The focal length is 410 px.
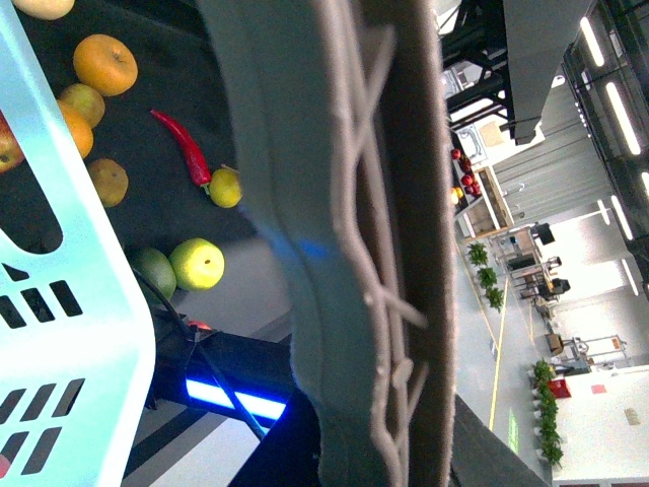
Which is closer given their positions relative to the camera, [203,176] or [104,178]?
[104,178]

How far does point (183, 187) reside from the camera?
671 millimetres

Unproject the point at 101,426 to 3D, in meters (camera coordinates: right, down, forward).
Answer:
(-0.108, 0.087, 0.196)

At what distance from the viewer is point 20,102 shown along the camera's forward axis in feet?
0.586

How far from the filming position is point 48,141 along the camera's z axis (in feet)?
0.604

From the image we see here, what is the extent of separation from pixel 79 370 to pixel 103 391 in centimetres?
2.5

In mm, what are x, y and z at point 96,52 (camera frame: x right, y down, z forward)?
(-305, -263, 538)

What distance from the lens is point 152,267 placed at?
1.741 feet

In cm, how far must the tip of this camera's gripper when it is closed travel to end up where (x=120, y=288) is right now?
16.9

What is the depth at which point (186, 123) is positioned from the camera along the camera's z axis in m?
0.726

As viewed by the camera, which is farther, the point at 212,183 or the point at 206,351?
the point at 212,183

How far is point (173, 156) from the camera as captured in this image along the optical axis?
67.4cm

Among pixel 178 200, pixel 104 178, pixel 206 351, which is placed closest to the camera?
pixel 206 351

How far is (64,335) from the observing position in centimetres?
22.9

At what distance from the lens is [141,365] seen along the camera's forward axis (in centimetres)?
22.0

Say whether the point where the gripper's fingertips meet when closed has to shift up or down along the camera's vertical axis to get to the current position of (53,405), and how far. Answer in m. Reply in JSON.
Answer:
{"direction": "down", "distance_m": 0.062}

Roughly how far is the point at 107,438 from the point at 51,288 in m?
0.087

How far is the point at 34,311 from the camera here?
0.750 ft

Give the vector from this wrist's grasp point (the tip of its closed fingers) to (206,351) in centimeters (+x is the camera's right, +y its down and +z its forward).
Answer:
(-11.2, 7.0, 25.3)

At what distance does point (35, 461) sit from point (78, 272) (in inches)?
3.63

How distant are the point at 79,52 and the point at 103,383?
51.0 centimetres

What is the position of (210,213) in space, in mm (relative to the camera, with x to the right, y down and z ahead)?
(-198, -60, 705)

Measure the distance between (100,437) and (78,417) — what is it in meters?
0.021

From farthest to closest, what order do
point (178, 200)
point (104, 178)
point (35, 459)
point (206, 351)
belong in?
point (178, 200) > point (104, 178) > point (206, 351) > point (35, 459)

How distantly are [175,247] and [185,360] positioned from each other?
27.3cm

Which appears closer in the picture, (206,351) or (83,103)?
(206,351)
